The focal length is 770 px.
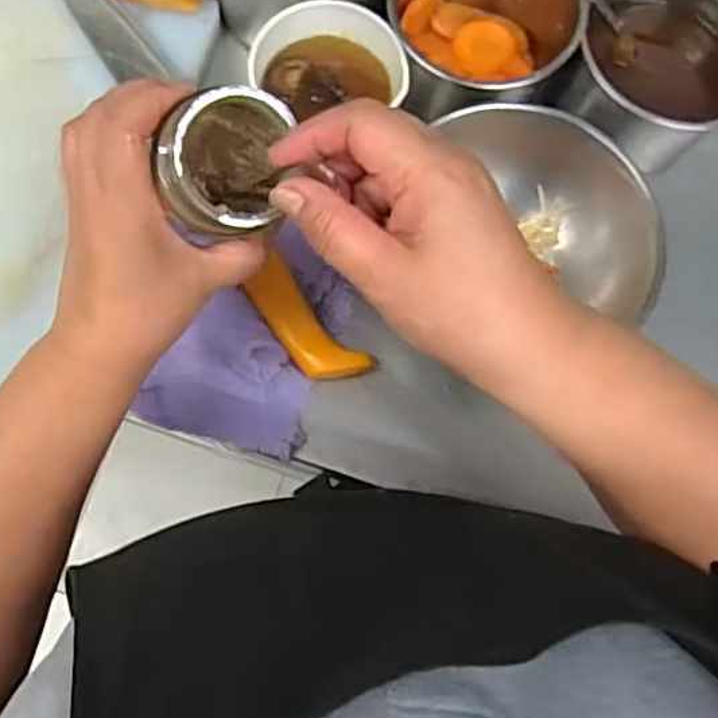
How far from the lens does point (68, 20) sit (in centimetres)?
50.4

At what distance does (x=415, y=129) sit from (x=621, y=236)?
0.800ft

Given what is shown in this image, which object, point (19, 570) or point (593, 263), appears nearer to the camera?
point (19, 570)

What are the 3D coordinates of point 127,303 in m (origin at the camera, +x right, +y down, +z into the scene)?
(-0.104, -0.025, 0.334)

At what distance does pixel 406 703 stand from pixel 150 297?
200mm

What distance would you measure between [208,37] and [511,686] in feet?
1.504

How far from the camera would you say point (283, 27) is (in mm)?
473

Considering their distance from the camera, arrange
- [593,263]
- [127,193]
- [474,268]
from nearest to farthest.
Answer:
1. [474,268]
2. [127,193]
3. [593,263]

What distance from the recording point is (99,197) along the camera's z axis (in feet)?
1.064

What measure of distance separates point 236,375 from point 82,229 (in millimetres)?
165

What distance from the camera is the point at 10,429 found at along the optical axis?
34.1 cm

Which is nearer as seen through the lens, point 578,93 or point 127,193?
point 127,193

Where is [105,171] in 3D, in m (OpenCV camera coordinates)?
(-0.110, -0.082, 0.318)

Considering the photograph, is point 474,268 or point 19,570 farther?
point 19,570

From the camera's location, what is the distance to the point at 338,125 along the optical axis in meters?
0.284

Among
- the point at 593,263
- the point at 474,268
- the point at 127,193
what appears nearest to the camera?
the point at 474,268

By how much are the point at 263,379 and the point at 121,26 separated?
26.5cm

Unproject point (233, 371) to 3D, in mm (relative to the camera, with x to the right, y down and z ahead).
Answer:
(-80, 7, 481)

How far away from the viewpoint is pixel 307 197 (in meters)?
0.293

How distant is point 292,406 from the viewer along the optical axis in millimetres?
483

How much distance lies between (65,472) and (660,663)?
24.9cm

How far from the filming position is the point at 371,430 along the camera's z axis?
499 millimetres

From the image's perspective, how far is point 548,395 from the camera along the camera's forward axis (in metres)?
0.296
